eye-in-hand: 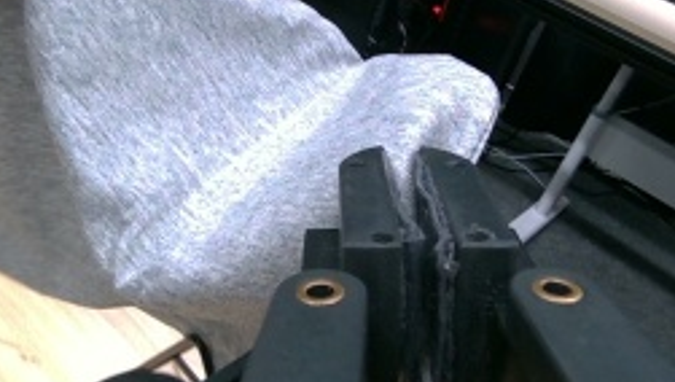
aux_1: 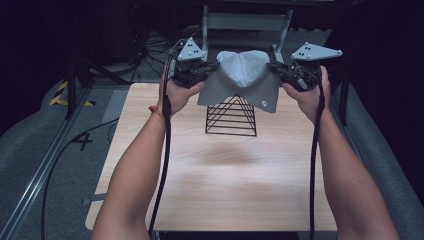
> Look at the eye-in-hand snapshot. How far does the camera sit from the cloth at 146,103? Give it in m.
0.171
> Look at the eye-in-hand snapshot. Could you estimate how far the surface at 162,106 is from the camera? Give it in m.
0.171
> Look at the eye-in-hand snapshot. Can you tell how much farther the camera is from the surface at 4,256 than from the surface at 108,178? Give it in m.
0.045
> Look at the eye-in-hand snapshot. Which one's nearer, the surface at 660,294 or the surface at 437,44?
surface at 660,294
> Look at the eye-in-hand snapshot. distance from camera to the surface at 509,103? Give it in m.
2.001
